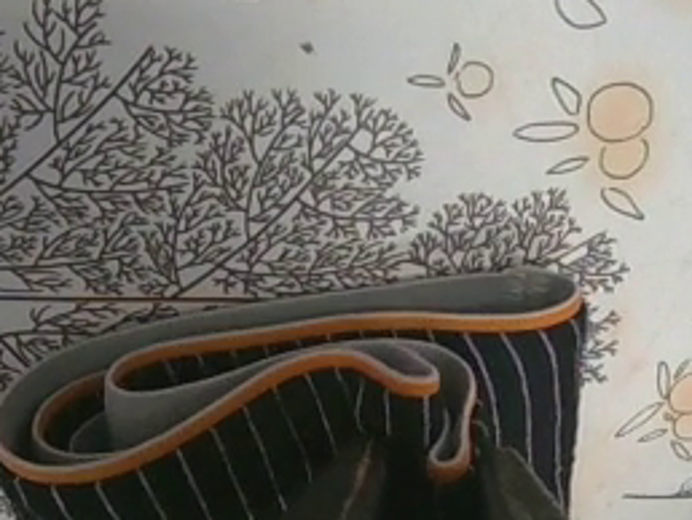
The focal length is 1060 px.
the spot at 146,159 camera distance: 150 mm
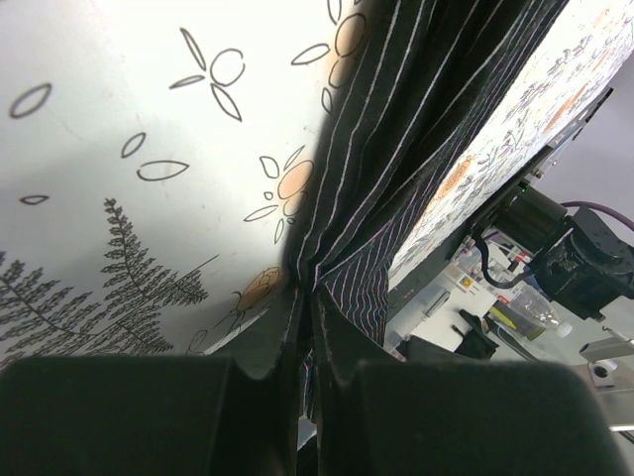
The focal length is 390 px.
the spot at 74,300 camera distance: 73 mm
